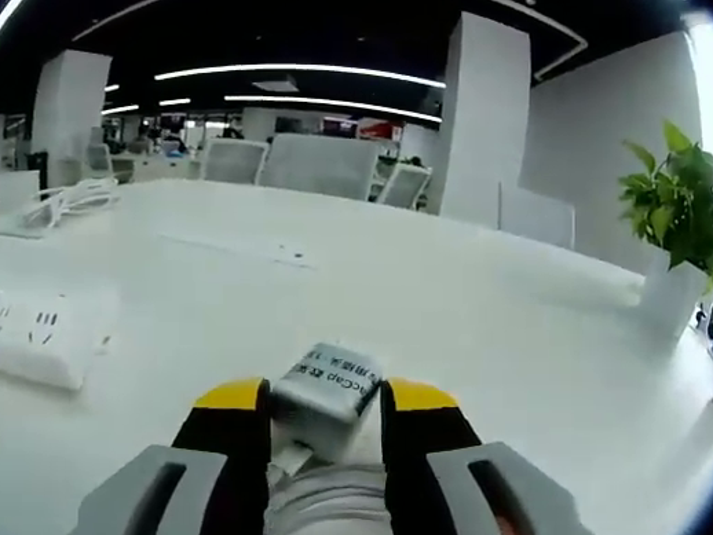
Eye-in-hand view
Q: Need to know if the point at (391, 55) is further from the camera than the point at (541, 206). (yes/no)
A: Yes
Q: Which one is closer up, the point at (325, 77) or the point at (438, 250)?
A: point at (438, 250)
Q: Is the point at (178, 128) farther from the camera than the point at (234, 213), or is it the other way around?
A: point at (178, 128)
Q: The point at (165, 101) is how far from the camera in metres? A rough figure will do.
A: 3.6
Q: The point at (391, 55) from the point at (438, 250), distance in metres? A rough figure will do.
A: 3.9
